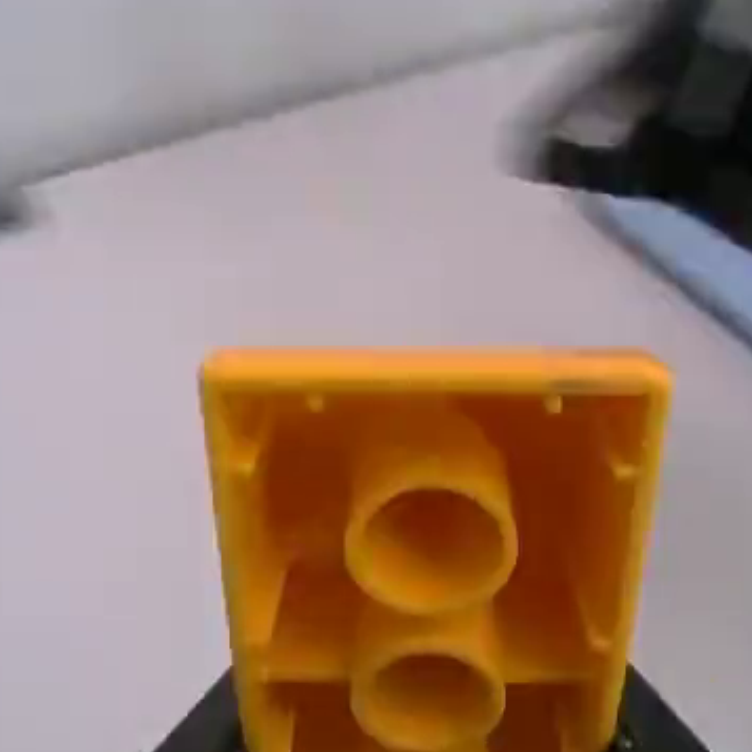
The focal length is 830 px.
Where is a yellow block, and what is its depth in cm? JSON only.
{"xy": [432, 515], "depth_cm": 7.2}
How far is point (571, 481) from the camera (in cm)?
7.1
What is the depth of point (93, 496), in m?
0.34
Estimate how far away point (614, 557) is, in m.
0.07
